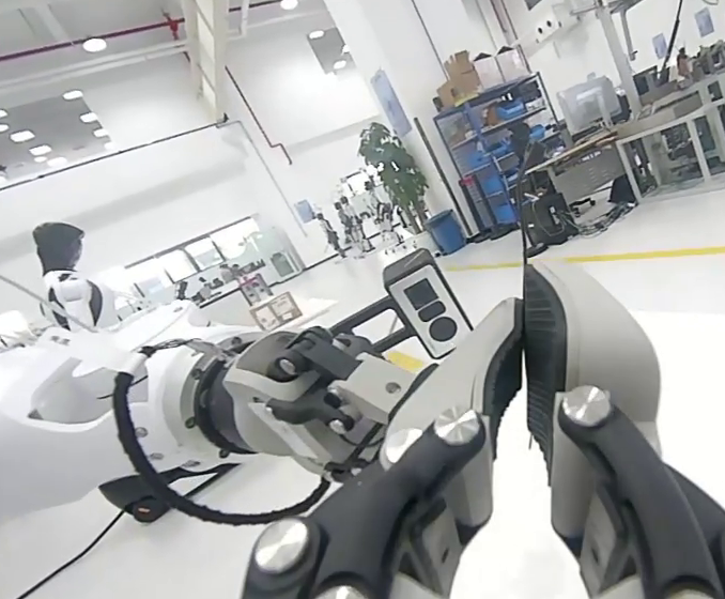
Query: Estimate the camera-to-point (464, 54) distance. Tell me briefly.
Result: The depth is 14.5 feet.
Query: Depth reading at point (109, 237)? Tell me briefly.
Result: 24.4 feet from the camera.
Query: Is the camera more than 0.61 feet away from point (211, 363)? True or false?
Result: true
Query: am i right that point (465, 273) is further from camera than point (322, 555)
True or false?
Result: true
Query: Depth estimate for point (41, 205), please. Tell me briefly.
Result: Maybe 24.2 feet.
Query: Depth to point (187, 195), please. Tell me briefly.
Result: Depth: 24.8 feet.
